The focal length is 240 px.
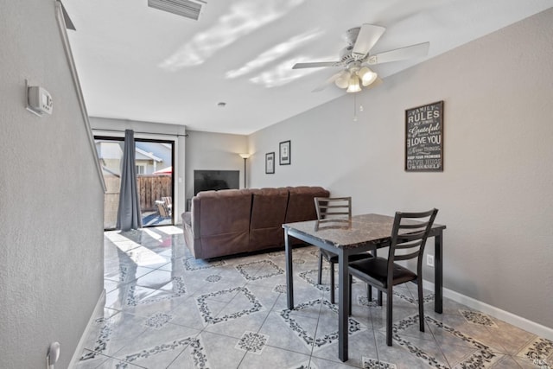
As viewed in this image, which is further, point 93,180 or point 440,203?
point 440,203

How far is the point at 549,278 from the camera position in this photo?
5.68 ft

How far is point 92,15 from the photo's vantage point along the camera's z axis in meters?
1.82

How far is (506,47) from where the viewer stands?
1.93 metres

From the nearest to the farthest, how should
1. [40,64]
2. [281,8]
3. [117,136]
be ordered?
[40,64]
[281,8]
[117,136]

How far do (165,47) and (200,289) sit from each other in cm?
240

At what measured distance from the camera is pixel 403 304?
84.7 inches

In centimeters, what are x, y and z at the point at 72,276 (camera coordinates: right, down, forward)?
(-123, 55, 143)

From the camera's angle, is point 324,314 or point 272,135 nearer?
point 324,314

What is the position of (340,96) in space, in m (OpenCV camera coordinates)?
(0.97, -1.35, 3.64)

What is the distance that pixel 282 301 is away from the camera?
2.20 meters

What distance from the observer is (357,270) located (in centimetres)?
180

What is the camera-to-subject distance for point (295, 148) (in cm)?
478

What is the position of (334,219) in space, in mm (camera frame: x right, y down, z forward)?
(571, 347, 2330)

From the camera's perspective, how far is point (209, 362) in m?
1.48

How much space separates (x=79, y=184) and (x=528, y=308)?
11.1 feet

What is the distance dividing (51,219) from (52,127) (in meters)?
0.45

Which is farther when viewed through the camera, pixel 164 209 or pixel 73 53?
pixel 164 209

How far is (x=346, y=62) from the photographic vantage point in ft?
6.82

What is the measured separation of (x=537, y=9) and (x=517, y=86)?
0.52 metres

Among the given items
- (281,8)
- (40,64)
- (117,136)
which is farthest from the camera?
(117,136)

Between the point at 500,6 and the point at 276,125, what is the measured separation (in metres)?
4.08

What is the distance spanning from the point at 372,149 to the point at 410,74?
0.91 meters
